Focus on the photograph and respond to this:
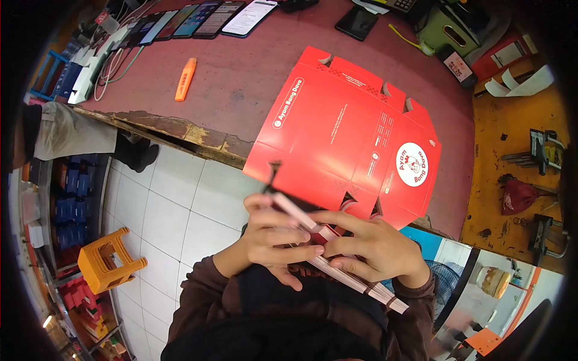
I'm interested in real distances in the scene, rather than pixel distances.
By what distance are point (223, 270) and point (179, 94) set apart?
1.142 feet

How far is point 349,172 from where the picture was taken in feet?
0.957

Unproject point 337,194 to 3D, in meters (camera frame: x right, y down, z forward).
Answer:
(0.072, 0.008, 0.292)

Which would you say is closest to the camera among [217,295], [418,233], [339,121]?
[217,295]

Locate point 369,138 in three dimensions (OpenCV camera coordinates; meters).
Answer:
(0.134, -0.090, 0.294)

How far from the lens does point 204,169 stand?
41.94 inches

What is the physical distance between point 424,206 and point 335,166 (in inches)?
8.13

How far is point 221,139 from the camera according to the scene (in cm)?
30.3

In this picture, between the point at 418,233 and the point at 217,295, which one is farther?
the point at 418,233

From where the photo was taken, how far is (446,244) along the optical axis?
3.786 feet

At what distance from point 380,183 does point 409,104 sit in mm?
193

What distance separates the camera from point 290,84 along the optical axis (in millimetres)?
286

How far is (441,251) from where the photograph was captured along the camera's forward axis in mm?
1145

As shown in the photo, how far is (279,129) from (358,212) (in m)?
0.189

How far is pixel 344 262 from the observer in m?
0.188

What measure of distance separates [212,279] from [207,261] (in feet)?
0.131

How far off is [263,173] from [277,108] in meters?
0.110

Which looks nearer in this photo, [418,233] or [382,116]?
[382,116]

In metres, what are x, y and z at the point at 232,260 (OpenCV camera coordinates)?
(-0.104, 0.120, 0.290)

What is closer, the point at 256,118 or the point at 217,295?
the point at 217,295

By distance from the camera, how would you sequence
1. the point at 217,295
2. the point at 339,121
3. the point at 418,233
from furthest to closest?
the point at 418,233, the point at 339,121, the point at 217,295

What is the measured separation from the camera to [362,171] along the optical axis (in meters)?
0.292

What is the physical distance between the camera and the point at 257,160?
0.929 feet
